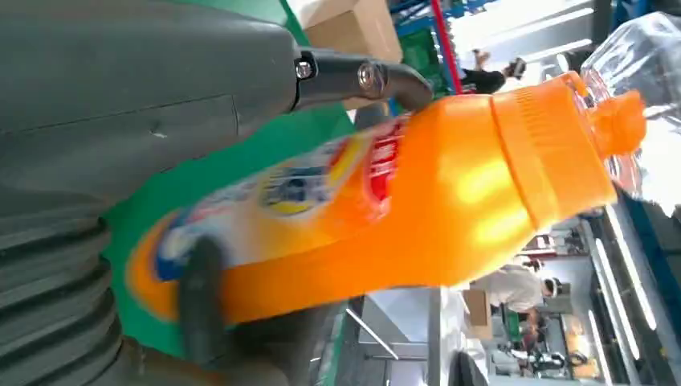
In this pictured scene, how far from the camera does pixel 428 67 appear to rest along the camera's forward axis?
7.590 feet

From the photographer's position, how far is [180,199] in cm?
39.4

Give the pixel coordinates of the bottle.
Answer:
(417, 201)

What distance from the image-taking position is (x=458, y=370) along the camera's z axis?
1.36 m

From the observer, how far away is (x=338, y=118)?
79.8cm

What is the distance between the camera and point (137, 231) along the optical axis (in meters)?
0.34
